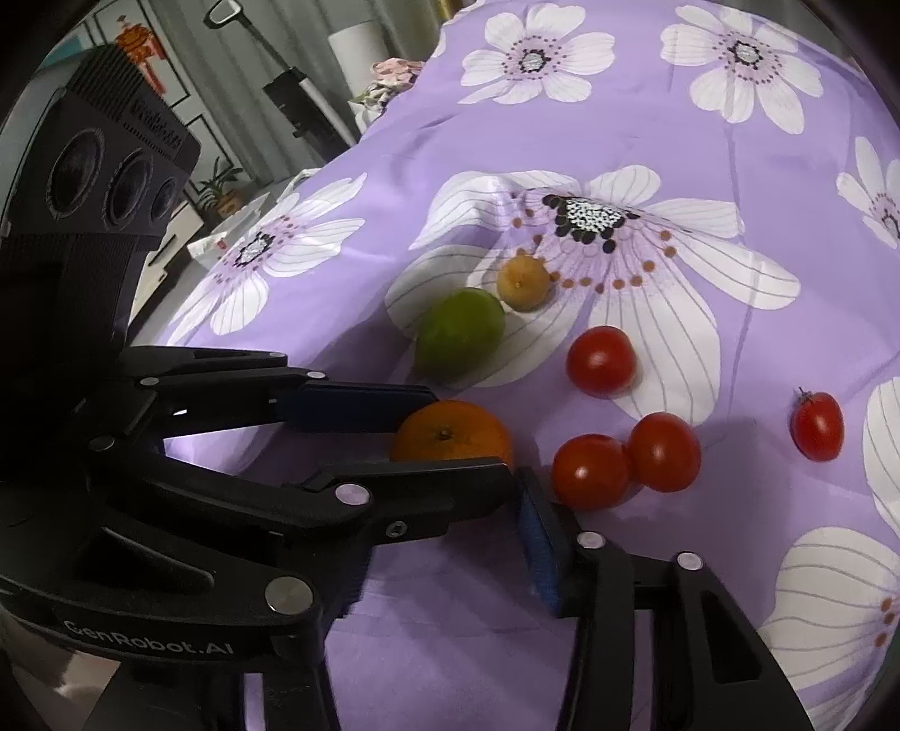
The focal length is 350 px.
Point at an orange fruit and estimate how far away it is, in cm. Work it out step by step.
Pixel: (445, 430)
Opposite edges: (399, 429), (510, 435)
Apparent size = √((510 - 399)² + (435 - 429)²) = 111 px
True size ≈ 3.7 cm
Depth = focal length × true size / apparent size = 350 × 3.7 / 111 = 11.7 cm
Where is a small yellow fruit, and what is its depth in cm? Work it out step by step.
Pixel: (523, 283)
Opposite edges: (504, 264), (542, 302)
Apparent size = √((542 - 504)² + (302 - 264)²) = 54 px
True size ≈ 2.6 cm
Depth = focal length × true size / apparent size = 350 × 2.6 / 54 = 16.9 cm
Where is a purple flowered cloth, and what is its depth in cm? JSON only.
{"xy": [698, 174], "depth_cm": 19.5}
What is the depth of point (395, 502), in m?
0.073
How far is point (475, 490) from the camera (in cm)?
8.8
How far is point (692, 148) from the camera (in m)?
0.216
